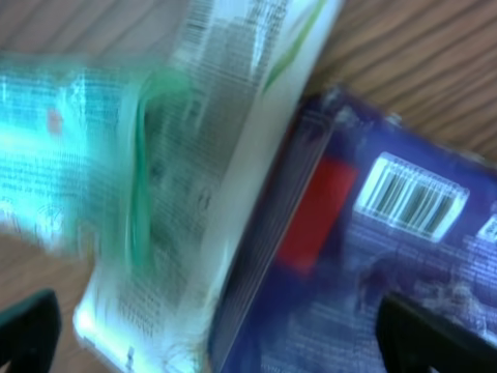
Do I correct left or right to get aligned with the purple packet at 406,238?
right
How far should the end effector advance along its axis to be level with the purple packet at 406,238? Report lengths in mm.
26 millimeters
